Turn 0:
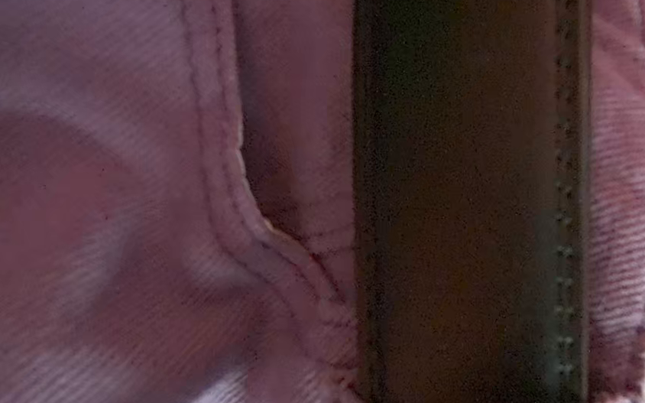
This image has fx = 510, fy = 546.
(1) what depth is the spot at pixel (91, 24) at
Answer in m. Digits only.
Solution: 0.102
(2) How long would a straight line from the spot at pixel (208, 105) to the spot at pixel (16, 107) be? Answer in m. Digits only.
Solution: 0.027
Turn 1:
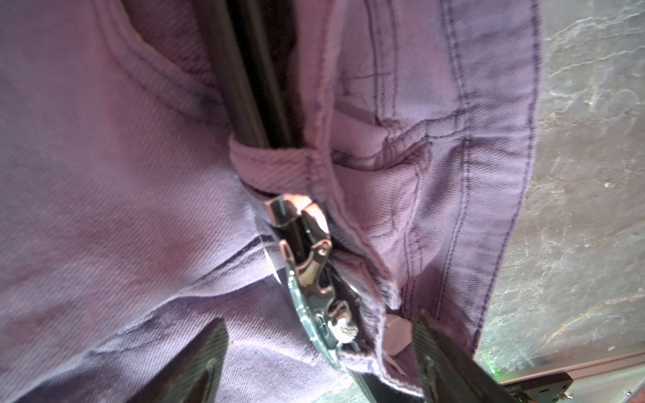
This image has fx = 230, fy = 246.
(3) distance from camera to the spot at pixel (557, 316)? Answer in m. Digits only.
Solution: 0.266
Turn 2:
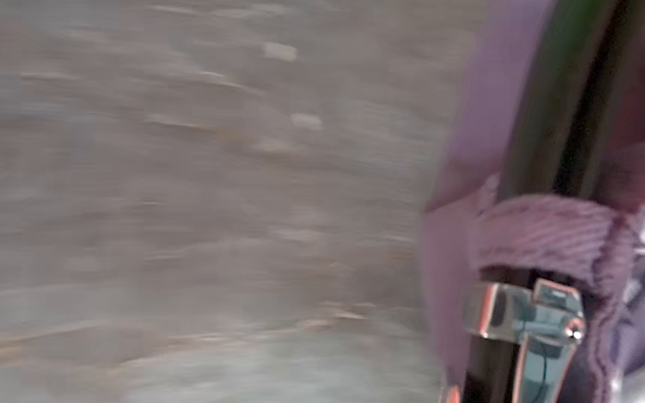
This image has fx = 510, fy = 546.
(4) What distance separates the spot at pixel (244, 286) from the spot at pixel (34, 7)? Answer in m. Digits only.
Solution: 0.132
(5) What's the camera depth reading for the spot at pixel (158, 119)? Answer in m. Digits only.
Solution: 0.239
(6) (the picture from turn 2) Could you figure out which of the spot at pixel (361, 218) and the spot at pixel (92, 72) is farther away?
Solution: spot at pixel (92, 72)
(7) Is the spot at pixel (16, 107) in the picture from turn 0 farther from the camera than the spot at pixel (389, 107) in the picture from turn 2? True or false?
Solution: false
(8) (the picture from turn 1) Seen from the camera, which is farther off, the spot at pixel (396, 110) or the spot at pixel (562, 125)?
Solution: spot at pixel (562, 125)
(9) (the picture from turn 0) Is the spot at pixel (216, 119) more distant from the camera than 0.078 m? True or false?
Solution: true
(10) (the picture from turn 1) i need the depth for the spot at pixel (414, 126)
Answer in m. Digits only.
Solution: 0.129
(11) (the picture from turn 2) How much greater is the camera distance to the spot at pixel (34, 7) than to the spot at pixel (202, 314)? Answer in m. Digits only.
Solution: 0.038
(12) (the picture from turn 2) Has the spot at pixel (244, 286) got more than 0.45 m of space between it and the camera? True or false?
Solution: false
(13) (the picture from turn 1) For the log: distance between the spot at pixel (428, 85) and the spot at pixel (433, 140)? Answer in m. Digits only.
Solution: 0.032
